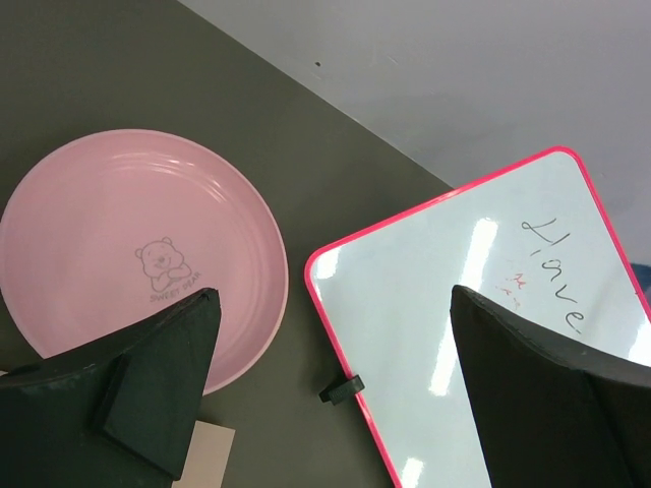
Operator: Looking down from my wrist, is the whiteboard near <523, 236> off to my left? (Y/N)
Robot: N.
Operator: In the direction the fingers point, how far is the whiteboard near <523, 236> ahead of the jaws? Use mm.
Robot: 169 millimetres in the pointing direction.
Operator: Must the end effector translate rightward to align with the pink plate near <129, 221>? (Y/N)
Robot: N.
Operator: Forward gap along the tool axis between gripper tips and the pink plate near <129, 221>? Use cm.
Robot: About 11.7 centimetres, forward only.
